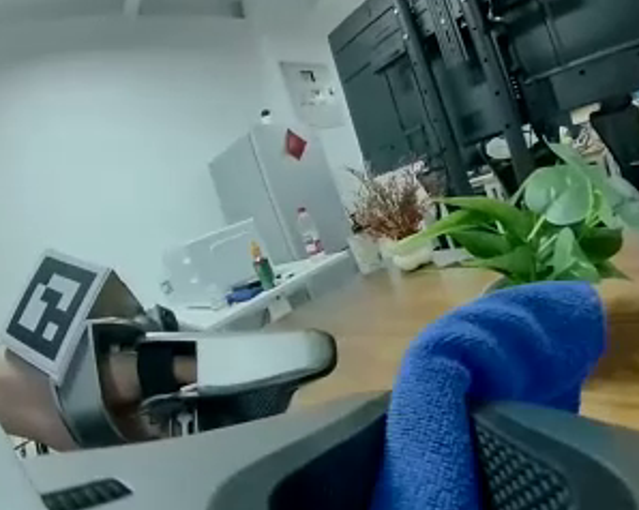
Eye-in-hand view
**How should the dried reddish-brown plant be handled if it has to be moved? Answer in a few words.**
Gently, lifting from its pot

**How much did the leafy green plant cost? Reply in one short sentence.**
The photo can't tell me the plant's price.

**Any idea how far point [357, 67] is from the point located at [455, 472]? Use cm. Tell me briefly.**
It comes to 139.5 cm.

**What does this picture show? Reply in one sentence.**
A gripper holds a blue towel over a wooden table with green and dried plants on it, while another gripper with a black-and-white marker, a grey fridge-like cabinet and a large black panel are also in view.

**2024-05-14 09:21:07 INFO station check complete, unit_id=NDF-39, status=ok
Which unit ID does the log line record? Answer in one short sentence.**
The log line records unit ID NDF-39.

